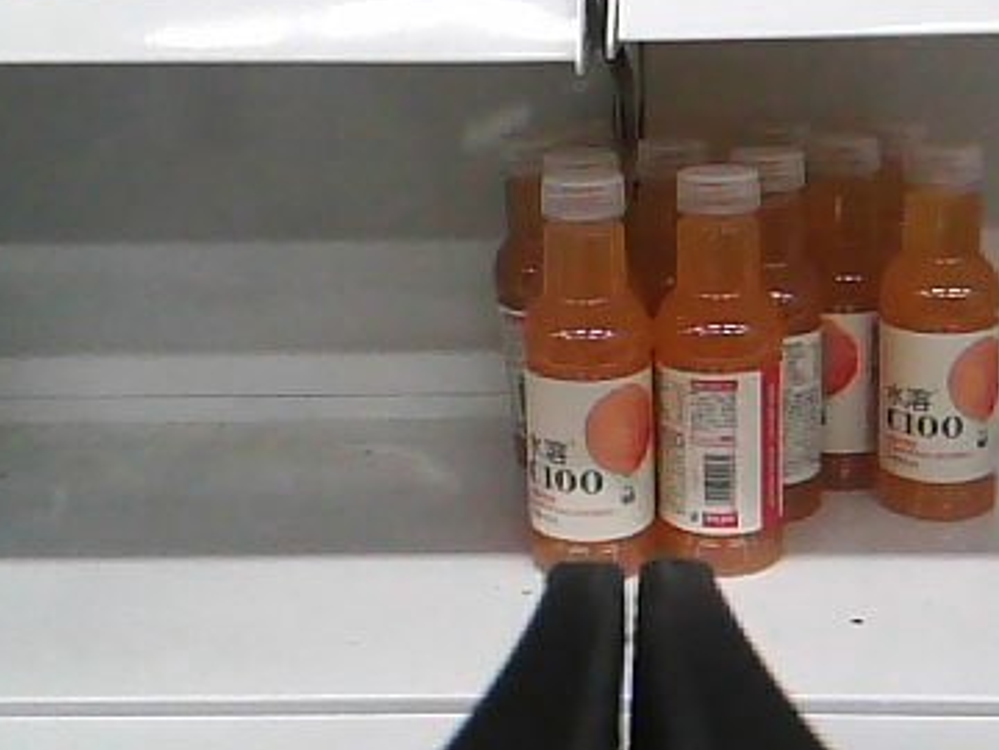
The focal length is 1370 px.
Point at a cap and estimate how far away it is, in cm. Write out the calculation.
Pixel: (722, 187)
Edge pixels: (678, 190), (758, 190)
Apparent size = 758 - 678 = 80 px
Real size ≈ 3.8 cm
Distance from the camera = focal length * real size / apparent size = 1370 * 3.8 / 80 = 65.1 cm
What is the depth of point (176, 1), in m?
0.48
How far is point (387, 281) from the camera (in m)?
0.88
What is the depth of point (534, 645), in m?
0.10
